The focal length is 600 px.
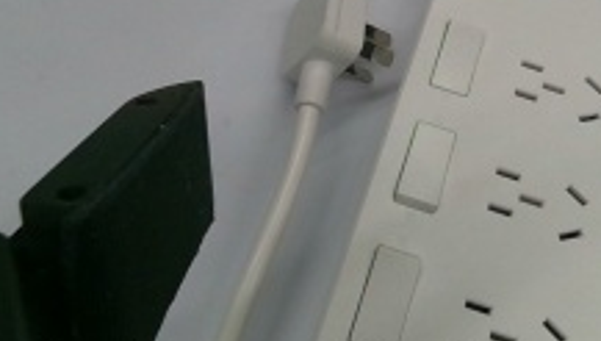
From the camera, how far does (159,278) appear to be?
0.293 feet

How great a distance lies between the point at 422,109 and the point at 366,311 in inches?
2.70

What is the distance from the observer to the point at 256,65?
235 mm

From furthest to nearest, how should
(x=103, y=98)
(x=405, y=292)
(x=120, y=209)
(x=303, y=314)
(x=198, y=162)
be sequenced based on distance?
1. (x=103, y=98)
2. (x=303, y=314)
3. (x=405, y=292)
4. (x=198, y=162)
5. (x=120, y=209)

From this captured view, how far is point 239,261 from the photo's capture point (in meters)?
0.208

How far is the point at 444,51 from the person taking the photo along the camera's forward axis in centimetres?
20.6

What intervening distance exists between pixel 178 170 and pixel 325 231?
0.401 feet

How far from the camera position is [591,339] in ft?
0.559

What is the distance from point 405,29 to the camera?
0.789 feet

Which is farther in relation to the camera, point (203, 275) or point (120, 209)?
point (203, 275)

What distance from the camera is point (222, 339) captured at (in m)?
0.179

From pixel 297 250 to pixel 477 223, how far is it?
6.2 cm

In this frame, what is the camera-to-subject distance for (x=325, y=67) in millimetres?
204

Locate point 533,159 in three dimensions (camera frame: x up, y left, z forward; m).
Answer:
(0.003, -0.077, 0.191)

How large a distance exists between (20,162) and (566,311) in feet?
0.611

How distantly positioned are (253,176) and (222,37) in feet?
0.196

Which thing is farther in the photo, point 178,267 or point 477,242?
point 477,242

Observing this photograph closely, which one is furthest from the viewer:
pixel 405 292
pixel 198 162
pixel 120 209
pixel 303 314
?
pixel 303 314

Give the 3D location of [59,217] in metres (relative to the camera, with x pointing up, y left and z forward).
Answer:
(-0.005, 0.027, 0.073)

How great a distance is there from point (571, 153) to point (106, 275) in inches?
6.40

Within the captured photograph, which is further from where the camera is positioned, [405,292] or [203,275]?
[203,275]

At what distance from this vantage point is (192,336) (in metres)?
0.200

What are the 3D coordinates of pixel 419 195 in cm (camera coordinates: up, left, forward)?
(-0.8, -3.7, 18.7)
